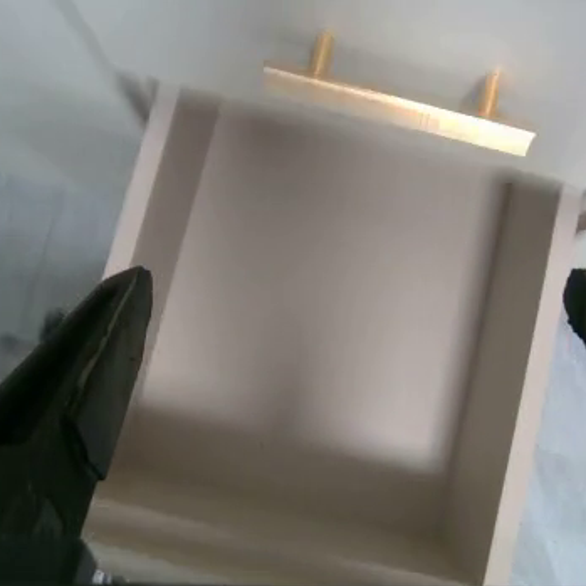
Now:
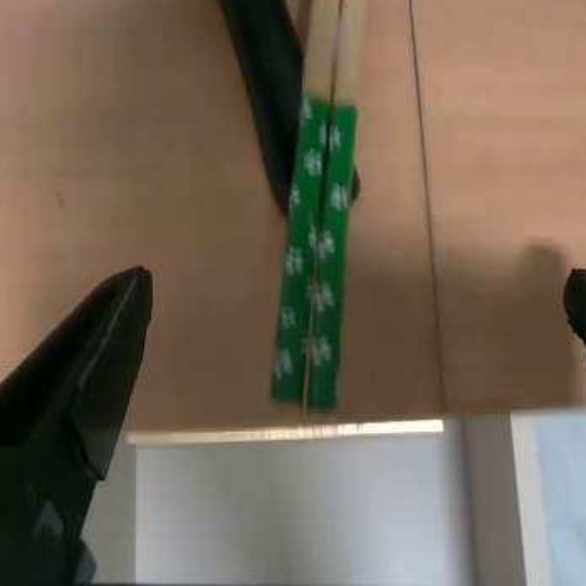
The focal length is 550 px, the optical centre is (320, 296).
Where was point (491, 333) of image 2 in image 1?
out of view
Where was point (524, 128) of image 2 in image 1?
out of view
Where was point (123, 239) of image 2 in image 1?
out of view
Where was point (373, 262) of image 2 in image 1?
out of view
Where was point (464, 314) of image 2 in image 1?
out of view
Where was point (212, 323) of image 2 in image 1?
out of view
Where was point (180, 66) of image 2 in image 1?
out of view
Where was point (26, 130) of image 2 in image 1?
out of view
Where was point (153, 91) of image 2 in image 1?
out of view
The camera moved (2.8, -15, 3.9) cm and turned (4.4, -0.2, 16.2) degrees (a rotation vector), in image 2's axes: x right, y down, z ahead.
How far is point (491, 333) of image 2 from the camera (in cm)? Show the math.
Same point in image 1: out of view, so can't triangulate
Estimated depth ~ 15.6 cm
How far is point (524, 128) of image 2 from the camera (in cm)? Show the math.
Same point in image 1: out of view, so can't triangulate
Estimated depth ~ 16.9 cm
